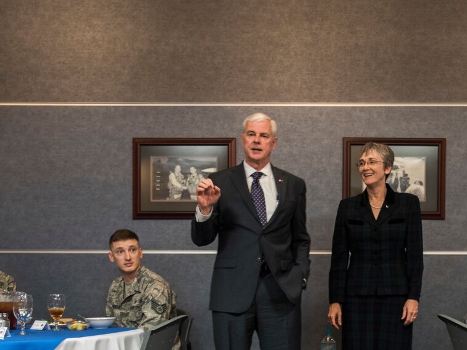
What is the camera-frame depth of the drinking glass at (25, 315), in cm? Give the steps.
Edges: (23, 292), (23, 333)
Real size across the line of sight ≈ 18.7 cm
Size in pixels = 333 − 292 = 41 px
Focal length ≈ 760 px
Depth = focal length × real size ÷ size in pixels = 760 × 18.7 ÷ 41 = 346.6 cm
